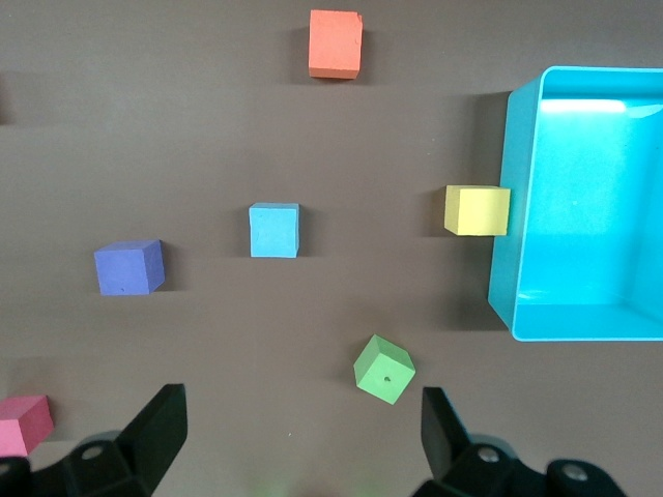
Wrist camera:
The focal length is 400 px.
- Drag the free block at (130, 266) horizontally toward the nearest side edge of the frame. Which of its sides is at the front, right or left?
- Left.
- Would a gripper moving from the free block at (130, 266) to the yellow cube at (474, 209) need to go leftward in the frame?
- No.
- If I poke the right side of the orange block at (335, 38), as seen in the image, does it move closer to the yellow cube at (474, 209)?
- No.
